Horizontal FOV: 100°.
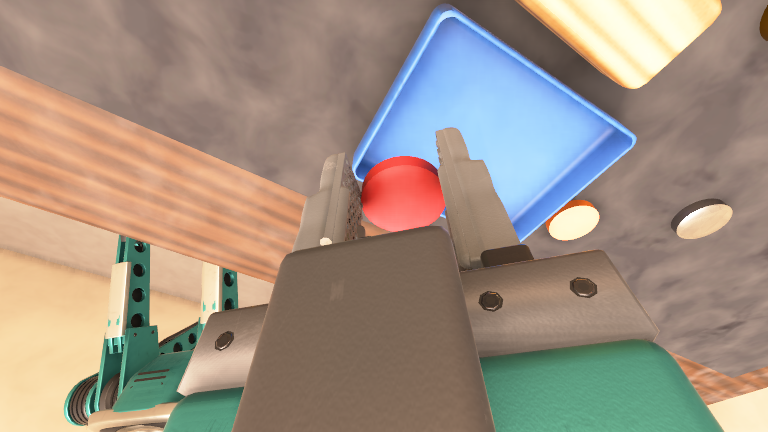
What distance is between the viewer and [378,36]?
19.9 centimetres

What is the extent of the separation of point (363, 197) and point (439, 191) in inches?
1.43

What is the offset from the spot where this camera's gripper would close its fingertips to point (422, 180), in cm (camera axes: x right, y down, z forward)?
(1.2, 0.8, -0.7)

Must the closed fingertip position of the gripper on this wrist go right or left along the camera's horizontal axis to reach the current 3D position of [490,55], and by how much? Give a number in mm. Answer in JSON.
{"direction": "right", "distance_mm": 61}

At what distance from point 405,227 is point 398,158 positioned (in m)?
0.037

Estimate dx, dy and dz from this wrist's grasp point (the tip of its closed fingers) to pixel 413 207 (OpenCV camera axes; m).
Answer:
(0.009, 0.020, 0.004)

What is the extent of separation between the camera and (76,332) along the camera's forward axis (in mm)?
1318

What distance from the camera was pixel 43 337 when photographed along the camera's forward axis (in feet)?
4.126

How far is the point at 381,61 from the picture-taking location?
0.685 feet

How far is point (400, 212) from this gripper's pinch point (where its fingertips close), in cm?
2.3

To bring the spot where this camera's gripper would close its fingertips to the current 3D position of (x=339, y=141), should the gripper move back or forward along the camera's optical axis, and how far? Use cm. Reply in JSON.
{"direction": "forward", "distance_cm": 9.0}

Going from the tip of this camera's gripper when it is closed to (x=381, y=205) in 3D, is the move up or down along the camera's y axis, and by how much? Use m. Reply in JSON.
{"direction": "down", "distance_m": 0.019}

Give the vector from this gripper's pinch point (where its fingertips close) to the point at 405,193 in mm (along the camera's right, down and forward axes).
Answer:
(4, 13, -2)

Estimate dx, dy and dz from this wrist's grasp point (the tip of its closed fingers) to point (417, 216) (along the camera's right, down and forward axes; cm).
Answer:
(1.1, 2.4, 0.8)

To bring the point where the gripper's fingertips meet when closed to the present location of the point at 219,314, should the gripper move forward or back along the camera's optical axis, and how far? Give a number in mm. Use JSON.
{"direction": "back", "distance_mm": 74}

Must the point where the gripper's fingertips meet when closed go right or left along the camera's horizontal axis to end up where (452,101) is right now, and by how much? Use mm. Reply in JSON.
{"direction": "right", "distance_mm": 41}

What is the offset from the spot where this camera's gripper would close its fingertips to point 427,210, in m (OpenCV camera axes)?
(0.016, 0.021, 0.005)

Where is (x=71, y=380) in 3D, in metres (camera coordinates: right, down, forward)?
(-1.167, 0.614, 1.220)

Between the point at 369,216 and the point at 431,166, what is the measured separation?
40mm

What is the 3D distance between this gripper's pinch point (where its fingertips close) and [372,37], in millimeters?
96
